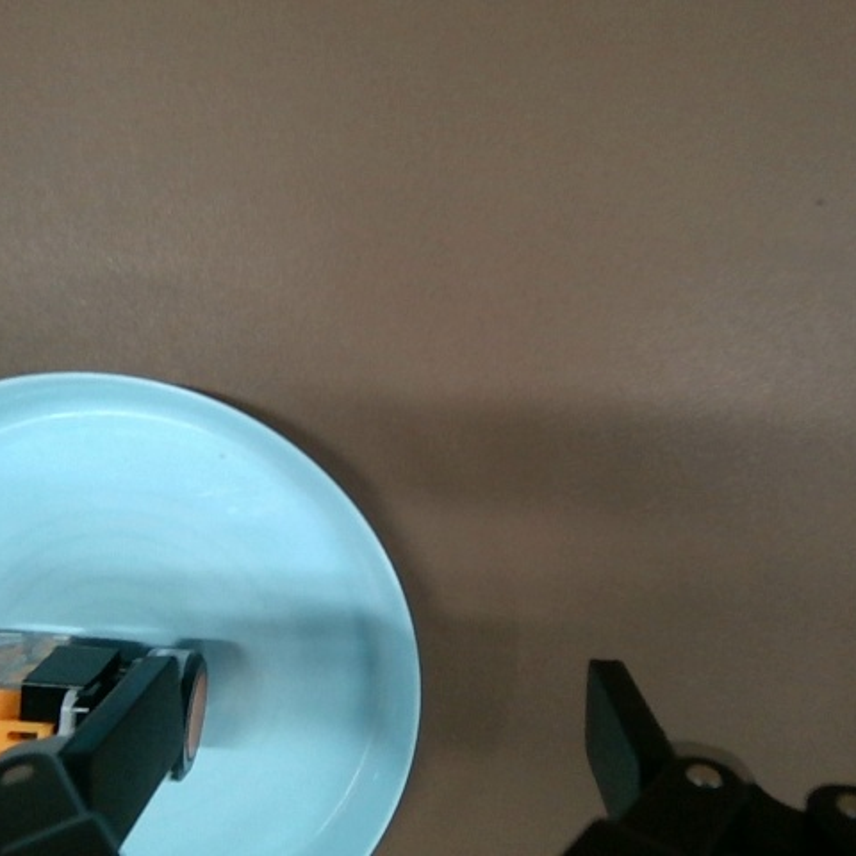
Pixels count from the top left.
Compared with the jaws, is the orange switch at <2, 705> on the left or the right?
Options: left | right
left

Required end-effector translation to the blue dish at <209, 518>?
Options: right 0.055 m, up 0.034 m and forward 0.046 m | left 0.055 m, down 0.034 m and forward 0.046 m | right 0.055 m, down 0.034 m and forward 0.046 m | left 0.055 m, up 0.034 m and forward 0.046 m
left 0.055 m, up 0.034 m and forward 0.046 m

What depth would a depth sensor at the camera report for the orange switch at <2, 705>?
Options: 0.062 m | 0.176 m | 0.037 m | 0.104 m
0.176 m

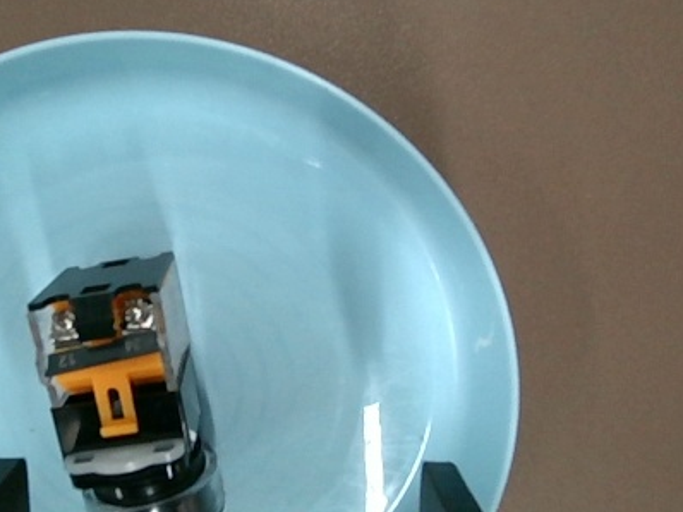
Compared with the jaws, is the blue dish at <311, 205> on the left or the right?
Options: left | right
right

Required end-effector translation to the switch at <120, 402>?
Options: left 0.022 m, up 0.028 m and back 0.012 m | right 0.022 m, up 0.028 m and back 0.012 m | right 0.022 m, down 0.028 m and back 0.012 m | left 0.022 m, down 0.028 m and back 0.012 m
left 0.022 m, up 0.028 m and back 0.012 m

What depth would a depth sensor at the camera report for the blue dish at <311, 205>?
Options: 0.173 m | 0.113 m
0.173 m

